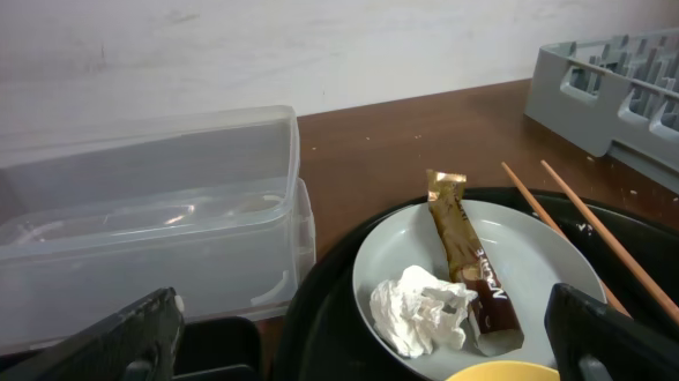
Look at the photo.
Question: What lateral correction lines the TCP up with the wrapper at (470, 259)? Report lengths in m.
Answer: About 0.083 m to the right.

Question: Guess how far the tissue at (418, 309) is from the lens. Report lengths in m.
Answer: Depth: 0.252 m.

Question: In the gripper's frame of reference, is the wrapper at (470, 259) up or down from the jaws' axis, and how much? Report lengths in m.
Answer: The up/down move of the end effector in its own frame that lines it up with the wrapper at (470, 259) is 0.119 m down.

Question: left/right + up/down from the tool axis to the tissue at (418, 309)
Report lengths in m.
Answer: Correction is 0.036 m to the right and 0.121 m down.

